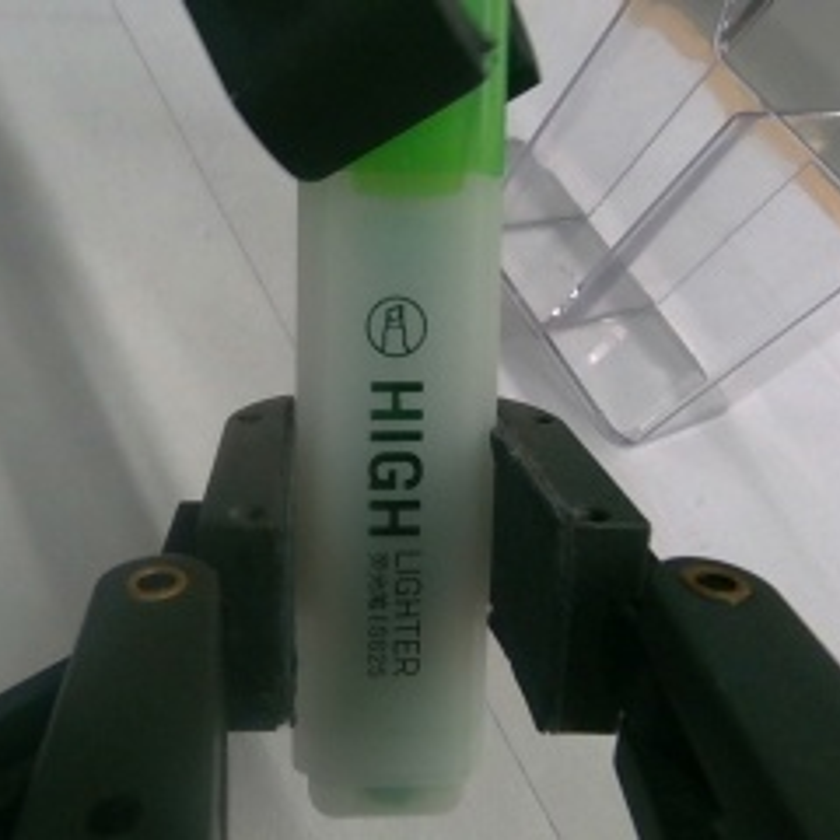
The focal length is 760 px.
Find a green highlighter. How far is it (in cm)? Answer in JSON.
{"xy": [400, 218], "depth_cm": 7.6}
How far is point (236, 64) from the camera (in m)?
0.064
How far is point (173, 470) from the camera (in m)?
0.164
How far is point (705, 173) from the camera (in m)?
0.177
